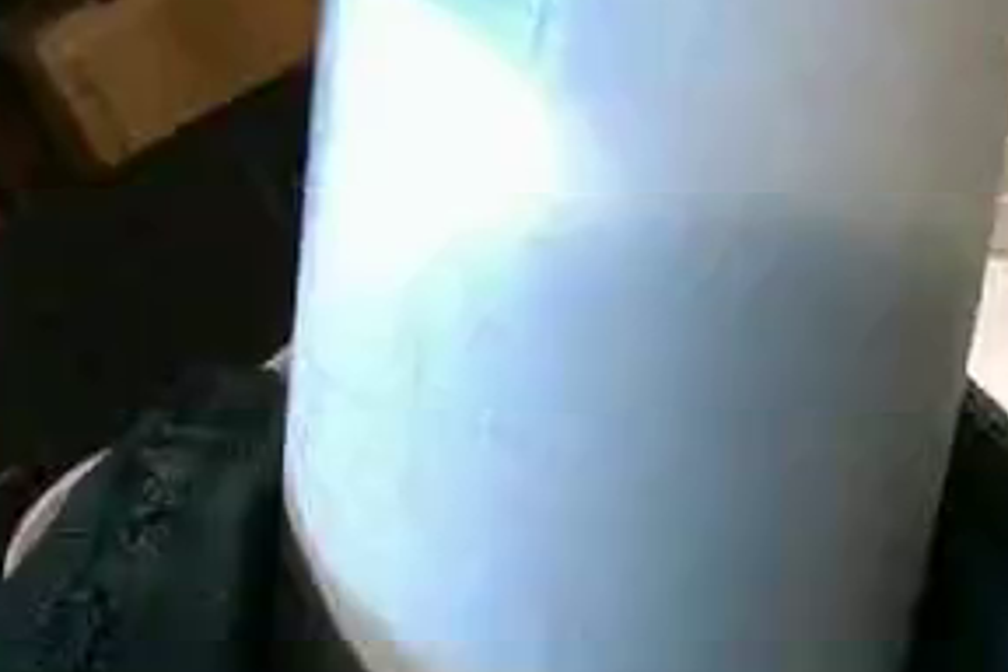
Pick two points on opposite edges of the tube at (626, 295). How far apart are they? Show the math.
True size: about 3.8 cm
Opposite edges: (306, 265), (968, 328)
Size in the image = sqrt((968 - 306)^2 + (328 - 265)^2) = 665 px
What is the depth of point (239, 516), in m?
0.084
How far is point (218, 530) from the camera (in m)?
0.082
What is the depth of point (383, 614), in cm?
7.8
